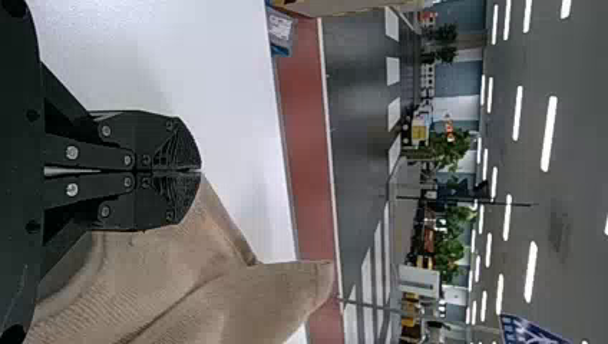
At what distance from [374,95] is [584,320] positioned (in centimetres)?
403.9

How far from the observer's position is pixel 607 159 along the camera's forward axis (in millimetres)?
3413

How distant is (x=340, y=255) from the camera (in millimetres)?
3495

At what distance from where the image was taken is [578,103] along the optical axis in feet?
13.565

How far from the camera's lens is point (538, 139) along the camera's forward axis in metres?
5.709

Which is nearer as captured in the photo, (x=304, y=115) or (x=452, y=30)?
(x=304, y=115)

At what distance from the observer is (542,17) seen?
223.45 inches

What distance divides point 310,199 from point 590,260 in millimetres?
3661

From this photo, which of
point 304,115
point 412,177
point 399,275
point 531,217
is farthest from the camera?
point 412,177

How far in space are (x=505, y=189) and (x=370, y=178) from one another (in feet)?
17.925

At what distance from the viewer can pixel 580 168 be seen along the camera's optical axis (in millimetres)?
4042

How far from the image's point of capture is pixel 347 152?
365.9 cm

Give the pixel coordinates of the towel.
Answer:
(207, 273)

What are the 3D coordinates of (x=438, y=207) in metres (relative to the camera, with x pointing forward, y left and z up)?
(13.093, -5.661, -1.543)

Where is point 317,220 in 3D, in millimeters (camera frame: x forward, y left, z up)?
(2790, -121, -443)

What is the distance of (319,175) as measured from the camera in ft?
9.158

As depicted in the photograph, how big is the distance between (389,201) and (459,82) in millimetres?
9587

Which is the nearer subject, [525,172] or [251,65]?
[251,65]
